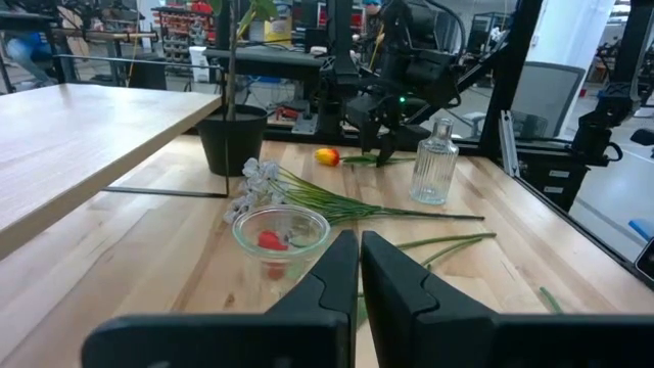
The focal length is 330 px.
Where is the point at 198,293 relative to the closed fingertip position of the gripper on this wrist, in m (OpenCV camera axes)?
(-0.131, 0.079, 0.194)

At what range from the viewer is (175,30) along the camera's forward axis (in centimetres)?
335.5

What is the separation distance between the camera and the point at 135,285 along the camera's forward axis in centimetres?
30.6

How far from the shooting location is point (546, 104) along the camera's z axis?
2.07m

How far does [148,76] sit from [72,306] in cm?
341.3

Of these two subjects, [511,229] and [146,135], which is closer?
[146,135]

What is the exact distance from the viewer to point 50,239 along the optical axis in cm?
35.5

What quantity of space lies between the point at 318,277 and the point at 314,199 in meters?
0.40

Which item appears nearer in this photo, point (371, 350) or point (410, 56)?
point (371, 350)

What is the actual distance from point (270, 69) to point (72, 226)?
30.56 inches

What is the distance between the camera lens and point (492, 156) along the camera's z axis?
0.73 meters

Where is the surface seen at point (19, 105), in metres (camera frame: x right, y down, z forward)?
(-0.280, -0.073, 0.296)

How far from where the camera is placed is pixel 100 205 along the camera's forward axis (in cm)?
42.1

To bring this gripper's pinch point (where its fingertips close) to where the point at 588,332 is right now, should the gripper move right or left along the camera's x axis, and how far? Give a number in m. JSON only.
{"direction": "right", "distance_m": 0.018}

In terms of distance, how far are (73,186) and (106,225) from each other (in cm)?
25.1

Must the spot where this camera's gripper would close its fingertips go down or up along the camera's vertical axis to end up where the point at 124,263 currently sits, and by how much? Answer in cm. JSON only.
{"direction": "down", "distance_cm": 5.8}

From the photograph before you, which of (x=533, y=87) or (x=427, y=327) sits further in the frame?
(x=533, y=87)

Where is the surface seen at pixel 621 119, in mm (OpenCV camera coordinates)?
(599, -139, 672)

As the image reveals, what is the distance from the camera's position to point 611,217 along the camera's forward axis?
2.19 meters

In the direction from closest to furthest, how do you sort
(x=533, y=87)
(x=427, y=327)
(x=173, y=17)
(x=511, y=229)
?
(x=427, y=327)
(x=511, y=229)
(x=533, y=87)
(x=173, y=17)

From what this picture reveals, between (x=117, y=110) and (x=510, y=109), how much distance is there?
0.74 m

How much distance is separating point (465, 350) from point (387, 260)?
0.04 meters

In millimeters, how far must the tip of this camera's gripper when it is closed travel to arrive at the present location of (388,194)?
422

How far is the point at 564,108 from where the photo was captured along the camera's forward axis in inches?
79.81

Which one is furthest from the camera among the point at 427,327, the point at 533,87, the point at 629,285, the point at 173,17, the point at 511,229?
the point at 173,17

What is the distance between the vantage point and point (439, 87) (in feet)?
1.66

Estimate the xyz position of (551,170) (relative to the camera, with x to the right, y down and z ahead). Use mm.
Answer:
(492, -37, 728)
